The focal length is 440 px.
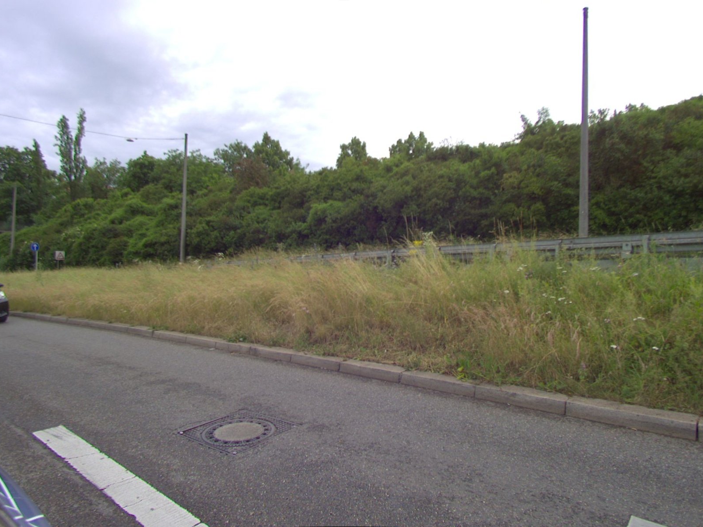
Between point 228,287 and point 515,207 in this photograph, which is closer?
point 228,287

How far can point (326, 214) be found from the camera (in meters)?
30.5

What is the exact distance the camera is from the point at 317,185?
34.9 meters

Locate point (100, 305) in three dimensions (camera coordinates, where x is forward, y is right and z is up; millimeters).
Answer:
(11411, -6573, -1057)

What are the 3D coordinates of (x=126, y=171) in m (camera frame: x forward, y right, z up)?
(76.10, -39.30, 15.55)

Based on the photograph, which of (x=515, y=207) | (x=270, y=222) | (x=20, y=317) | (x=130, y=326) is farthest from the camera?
(x=270, y=222)

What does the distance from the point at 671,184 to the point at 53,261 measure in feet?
184

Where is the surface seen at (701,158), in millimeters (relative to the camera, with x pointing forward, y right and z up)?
(18422, 14582, 4237)

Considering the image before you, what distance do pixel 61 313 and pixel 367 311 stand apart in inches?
426

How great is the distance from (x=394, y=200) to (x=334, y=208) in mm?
5729

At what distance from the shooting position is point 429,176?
2749cm

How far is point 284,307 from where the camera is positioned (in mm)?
8878

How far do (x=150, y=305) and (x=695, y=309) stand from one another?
997cm

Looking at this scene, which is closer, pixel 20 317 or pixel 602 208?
pixel 20 317

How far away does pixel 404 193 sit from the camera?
2614cm

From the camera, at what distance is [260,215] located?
3544 centimetres

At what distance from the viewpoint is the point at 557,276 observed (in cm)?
706

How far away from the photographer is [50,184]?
78.0 m

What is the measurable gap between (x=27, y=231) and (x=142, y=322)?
67.5 metres

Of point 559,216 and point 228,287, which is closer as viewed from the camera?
point 228,287

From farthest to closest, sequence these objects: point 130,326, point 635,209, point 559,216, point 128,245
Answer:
point 128,245, point 559,216, point 635,209, point 130,326

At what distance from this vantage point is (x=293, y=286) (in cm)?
865

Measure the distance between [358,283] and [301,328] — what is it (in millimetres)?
1290
